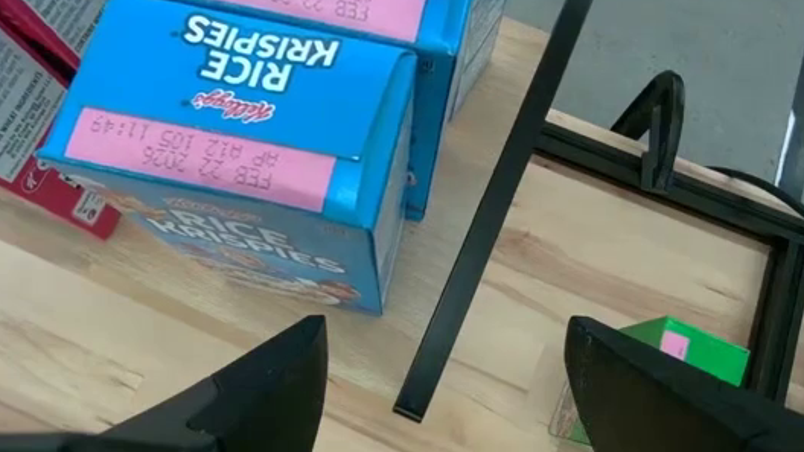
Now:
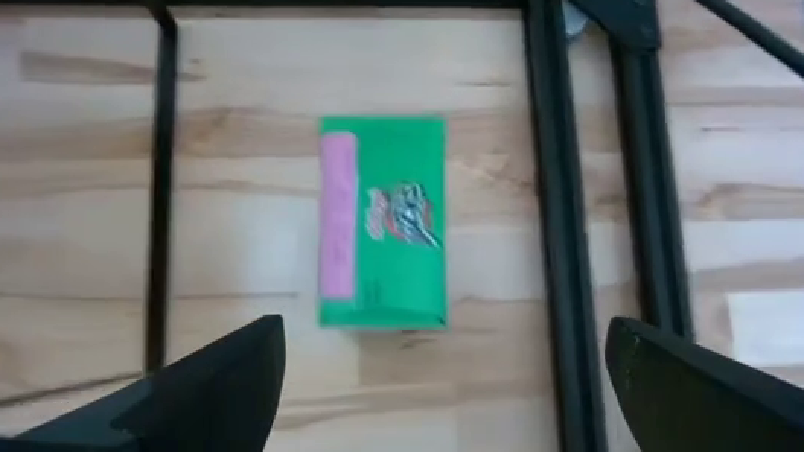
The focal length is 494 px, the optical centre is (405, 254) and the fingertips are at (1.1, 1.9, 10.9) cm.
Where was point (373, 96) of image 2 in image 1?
[631, 267]
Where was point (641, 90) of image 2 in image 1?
out of view
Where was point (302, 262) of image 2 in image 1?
[539, 370]
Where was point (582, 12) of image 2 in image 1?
out of view
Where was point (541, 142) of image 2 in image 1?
[757, 359]
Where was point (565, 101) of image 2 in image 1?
[791, 333]
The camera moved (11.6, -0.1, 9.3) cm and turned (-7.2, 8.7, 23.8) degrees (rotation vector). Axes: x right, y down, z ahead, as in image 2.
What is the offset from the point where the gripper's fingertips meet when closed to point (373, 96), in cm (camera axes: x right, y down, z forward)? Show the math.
In image 1: (631, 267)
Lens distortion: small
Corrected for the turn = (631, 267) rotated by (7.2, -8.7, -23.8) degrees = (525, 133)
Shift in x = 525 − 373 = 152 px
Pixels from centre = 525 − 405 = 120 px
Depth = (focal length × move right − pixels from centre × move ahead) ÷ shift = (494 × 11.6 − 120 × 9.3) ÷ 152 = (5730.4 − 1116) ÷ 152 = 4614.4 ÷ 152 = 30.4 cm
Right of the camera = (x − centre x) × depth ÷ focal length = (373 − 405) × 30.4 ÷ 494 = -2.0 cm
Down from the camera = (y − centre y) × depth ÷ focal length = (96 − 254) × 30.4 ÷ 494 = -9.7 cm
Offset = (right, down, depth) − fingertips = (-2.0, -9.7, 30.4) − (1.1, 1.9, 10.9) = (-3.1, -11.6, 19.5) cm
Between the fingers? no
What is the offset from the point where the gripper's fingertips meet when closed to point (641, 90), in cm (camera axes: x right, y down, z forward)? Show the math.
In image 1: out of view, so can't triangulate
Depth by eye ≈ 28.9 cm
Right of the camera ≈ 14.0 cm
Down from the camera ≈ -9.7 cm
Offset = (right, down, depth) − fingertips = (14.0, -9.7, 28.9) − (1.1, 1.9, 10.9) = (12.9, -11.6, 18.0) cm
Between the fingers? no
